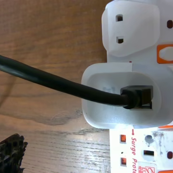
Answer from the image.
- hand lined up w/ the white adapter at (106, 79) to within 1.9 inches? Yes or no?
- Yes.
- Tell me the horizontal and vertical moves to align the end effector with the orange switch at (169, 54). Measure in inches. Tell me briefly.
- Slide 2.4 inches right and 1.6 inches up.
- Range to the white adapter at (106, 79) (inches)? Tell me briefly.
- 4.3 inches, roughly.
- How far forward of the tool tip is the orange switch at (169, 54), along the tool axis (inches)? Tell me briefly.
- Roughly 2.1 inches ahead of the tips.
